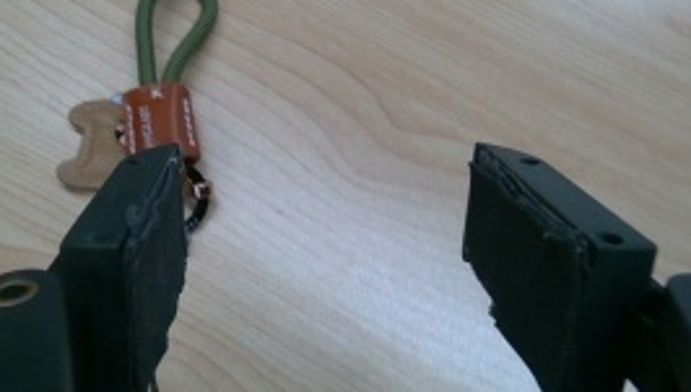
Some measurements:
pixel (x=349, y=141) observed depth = 217mm
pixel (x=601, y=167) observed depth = 223mm
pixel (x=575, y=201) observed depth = 84mm
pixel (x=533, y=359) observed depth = 84mm
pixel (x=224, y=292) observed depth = 193mm
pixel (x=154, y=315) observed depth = 77mm
